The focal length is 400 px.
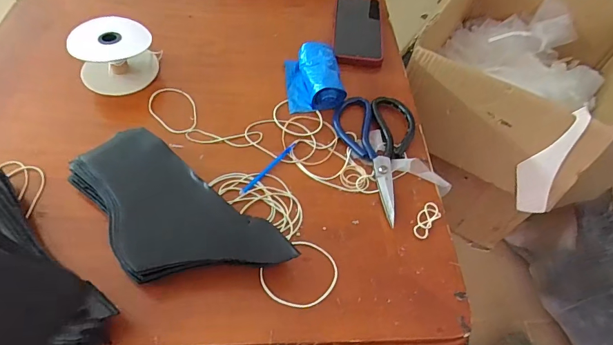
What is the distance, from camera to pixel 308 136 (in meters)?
0.52

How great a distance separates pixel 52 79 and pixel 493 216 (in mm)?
821

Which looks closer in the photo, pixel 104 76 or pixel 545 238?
pixel 104 76

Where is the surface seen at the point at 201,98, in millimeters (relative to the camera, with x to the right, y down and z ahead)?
(-143, -102, 545)

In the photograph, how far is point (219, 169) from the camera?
47.3cm

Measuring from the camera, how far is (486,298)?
941 mm

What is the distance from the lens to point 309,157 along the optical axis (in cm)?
49.7

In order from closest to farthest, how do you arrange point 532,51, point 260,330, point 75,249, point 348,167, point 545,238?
1. point 260,330
2. point 75,249
3. point 348,167
4. point 545,238
5. point 532,51

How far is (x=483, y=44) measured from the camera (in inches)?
33.56

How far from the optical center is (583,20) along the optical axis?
0.89 metres

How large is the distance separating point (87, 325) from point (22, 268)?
115 mm

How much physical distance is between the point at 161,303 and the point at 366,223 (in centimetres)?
22.7

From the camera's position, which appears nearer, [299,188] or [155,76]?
[299,188]

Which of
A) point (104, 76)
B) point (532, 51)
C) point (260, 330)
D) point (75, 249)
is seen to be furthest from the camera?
point (532, 51)

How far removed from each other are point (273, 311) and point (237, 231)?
3.34 inches

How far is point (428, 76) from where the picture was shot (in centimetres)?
64.3

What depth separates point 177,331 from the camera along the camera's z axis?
369 millimetres

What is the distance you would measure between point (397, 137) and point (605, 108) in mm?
458

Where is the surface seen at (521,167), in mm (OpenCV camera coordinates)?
(347, -8, 641)

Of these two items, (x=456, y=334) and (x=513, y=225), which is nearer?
(x=456, y=334)

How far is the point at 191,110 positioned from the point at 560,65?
76.9cm

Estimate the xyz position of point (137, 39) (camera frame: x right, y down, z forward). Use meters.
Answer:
(-0.230, -0.180, 0.539)

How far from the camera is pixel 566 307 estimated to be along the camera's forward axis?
693mm
